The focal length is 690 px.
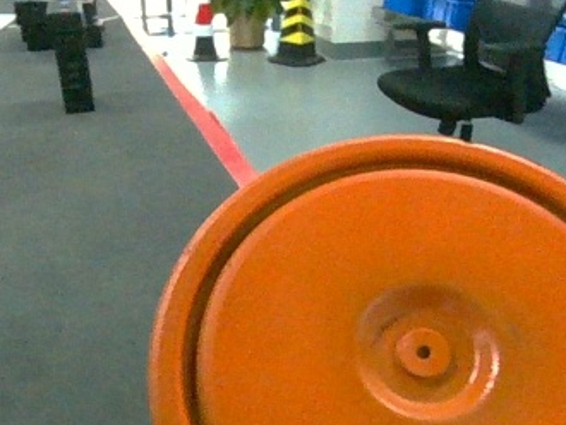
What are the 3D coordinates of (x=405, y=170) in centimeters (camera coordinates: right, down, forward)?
(1.2, -0.4, 6.6)

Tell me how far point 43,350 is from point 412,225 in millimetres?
457

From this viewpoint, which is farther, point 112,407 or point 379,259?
point 112,407

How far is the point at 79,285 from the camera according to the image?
1.823 feet

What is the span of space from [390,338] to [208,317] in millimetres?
17

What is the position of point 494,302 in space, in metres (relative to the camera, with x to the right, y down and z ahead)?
(0.020, 0.009, 0.065)

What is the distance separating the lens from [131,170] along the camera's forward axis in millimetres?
791

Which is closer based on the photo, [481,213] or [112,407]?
[481,213]

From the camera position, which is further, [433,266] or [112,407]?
[112,407]

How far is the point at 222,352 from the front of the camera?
6.4 cm

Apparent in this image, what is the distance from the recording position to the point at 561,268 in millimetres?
64

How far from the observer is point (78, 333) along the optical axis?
1.619ft

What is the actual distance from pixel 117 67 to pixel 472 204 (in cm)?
118.3

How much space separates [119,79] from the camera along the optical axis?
3.673ft

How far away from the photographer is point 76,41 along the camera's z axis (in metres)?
0.936

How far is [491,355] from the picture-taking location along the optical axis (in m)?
0.065

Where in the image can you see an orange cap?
[426, 391]
